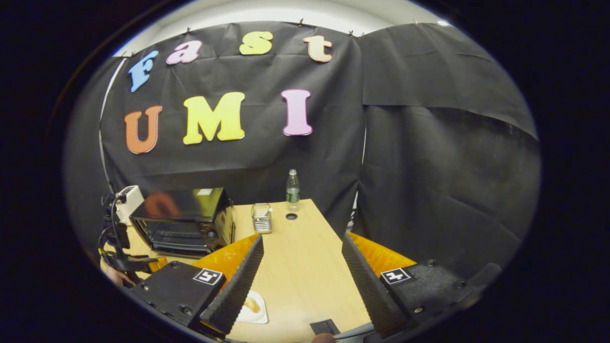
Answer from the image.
Prompt: Need the camera-distance difference: the surface at [398, 213] minus the oven at [180, 219]. Use millimetres.
Response: Approx. 460 mm.

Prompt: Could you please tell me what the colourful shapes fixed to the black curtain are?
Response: Letters of the alphabet

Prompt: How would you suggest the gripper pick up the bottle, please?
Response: Please close the jaws gently around its middle and lift it straight up, so that it isn't crushed or tipped over.

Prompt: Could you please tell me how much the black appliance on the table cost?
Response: I'm sorry, but the photo can't tell me what it cost.

Prompt: Which is more close to camera, the surface at [207, 190] or the green-labelled bottle at [292, 187]?
Response: The surface at [207, 190].

